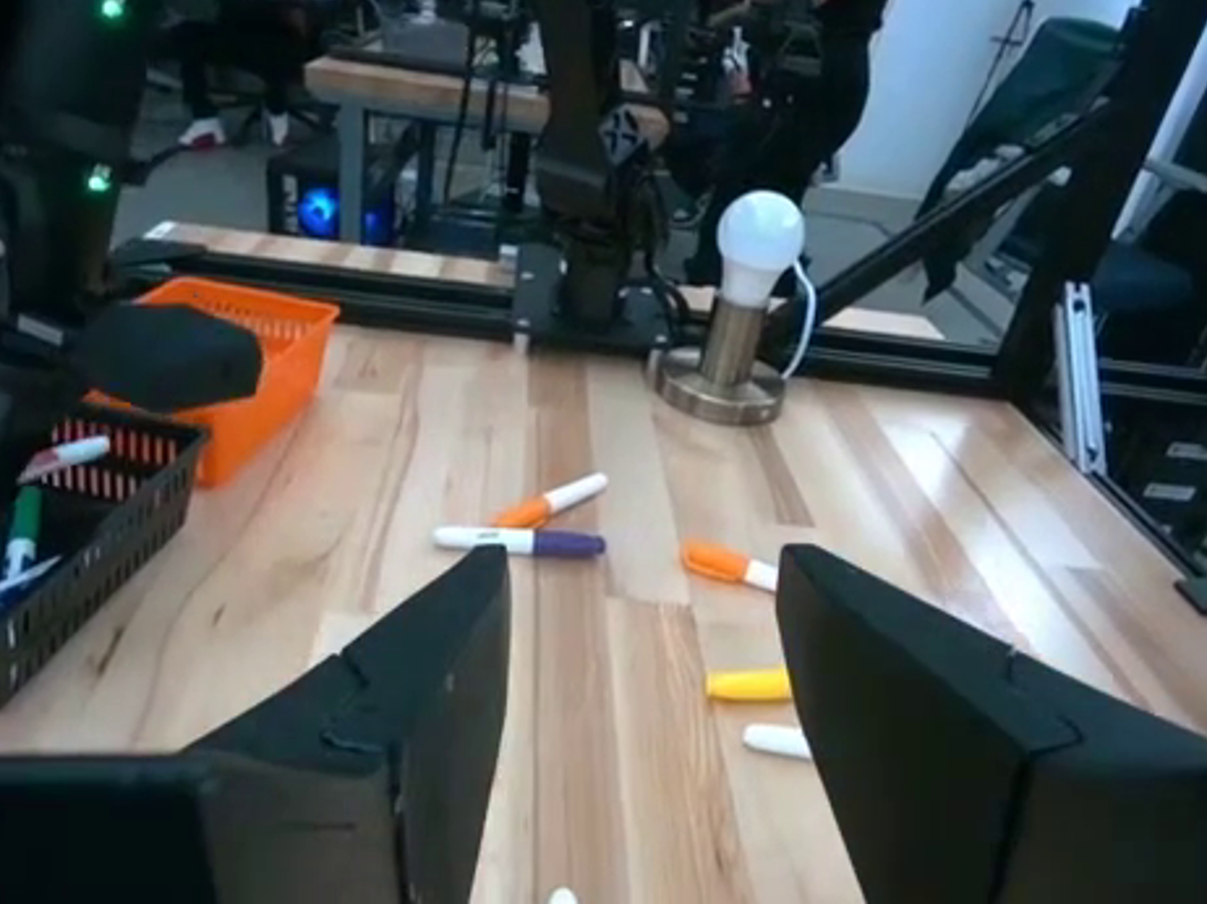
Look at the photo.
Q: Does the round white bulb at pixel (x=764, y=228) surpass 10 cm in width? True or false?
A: false
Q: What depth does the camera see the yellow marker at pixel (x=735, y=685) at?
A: 37.1 cm
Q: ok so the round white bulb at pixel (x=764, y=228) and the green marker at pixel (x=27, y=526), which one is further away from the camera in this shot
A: the round white bulb
